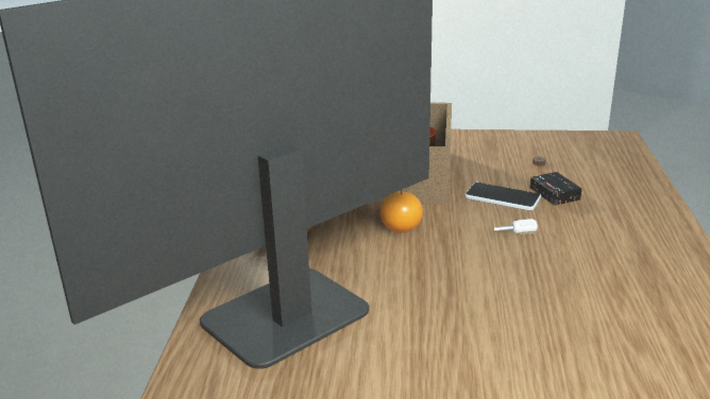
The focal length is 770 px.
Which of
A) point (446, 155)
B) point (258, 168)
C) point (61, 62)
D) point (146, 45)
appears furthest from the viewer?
point (446, 155)

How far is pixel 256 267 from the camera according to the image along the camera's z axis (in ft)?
4.341

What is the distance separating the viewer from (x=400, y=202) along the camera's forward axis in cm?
138.3

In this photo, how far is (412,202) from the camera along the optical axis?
1388mm

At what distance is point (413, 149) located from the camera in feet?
4.108

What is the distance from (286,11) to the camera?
100.3cm

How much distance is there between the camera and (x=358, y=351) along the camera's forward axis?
1.109 meters

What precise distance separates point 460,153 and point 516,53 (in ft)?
1.645

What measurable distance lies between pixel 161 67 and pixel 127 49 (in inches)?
1.84

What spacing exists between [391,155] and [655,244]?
20.49 inches

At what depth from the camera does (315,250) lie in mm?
1369

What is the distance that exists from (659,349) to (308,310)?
520 mm

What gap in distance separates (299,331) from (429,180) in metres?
0.481

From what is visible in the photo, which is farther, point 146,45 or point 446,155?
point 446,155

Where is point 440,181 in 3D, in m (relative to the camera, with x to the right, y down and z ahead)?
(0.166, -0.034, 1.494)

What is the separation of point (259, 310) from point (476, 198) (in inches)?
21.22

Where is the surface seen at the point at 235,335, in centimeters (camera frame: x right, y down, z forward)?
(-17.4, 19.9, 113.7)

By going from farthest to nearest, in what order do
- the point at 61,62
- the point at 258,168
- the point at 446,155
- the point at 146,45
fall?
1. the point at 446,155
2. the point at 258,168
3. the point at 146,45
4. the point at 61,62

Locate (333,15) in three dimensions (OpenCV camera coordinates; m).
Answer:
(-0.029, -0.250, 1.054)

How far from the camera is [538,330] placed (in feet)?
3.737

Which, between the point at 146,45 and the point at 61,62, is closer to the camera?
the point at 61,62

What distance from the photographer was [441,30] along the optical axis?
208.2cm
